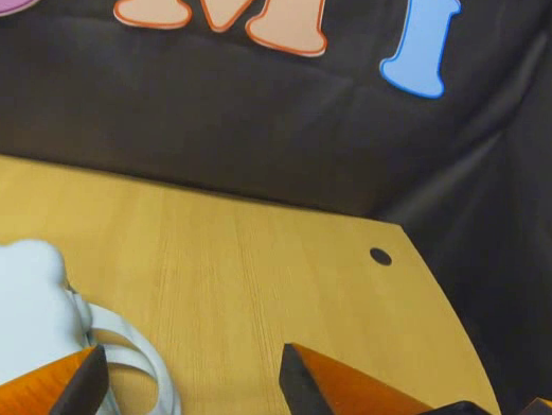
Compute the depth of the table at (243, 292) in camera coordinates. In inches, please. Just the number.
17.9
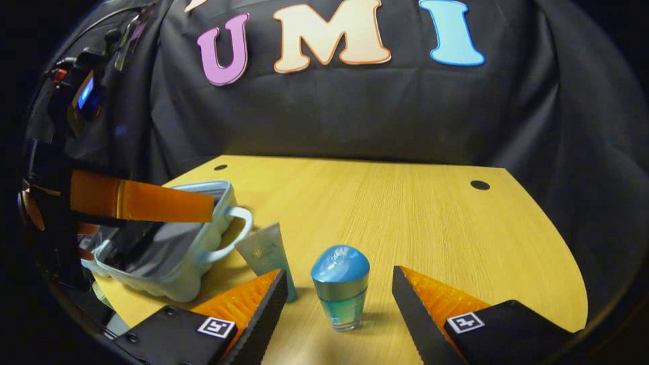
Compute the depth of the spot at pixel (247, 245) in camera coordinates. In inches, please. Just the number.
7.6
